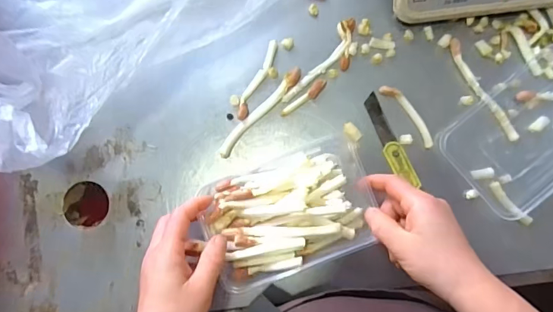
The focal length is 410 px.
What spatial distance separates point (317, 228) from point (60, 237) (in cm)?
28.1

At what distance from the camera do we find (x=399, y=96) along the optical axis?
43.6cm

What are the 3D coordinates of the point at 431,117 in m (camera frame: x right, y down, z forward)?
(0.168, -0.041, 0.445)

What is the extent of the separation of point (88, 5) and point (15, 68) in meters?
0.103

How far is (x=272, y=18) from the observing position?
0.460 m

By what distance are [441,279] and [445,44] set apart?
9.81 inches

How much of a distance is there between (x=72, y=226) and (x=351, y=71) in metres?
0.350

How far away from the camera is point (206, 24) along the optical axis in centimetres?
39.1

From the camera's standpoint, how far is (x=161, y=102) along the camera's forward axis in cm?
45.9

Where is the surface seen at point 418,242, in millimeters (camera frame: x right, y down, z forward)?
(117, 71, 341)

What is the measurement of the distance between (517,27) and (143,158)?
0.426 metres

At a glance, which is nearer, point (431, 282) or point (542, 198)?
point (431, 282)

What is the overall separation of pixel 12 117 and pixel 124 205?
14.6 centimetres

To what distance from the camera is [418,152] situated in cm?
44.0

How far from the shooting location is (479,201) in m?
0.425

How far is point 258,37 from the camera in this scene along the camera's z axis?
1.493 ft

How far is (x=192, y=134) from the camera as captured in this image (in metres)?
0.454

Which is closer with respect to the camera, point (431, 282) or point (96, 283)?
point (431, 282)

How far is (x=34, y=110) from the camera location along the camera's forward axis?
1.336 feet

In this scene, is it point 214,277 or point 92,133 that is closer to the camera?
point 214,277

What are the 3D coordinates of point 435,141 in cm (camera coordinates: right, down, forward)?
(16.8, -1.5, 43.6)
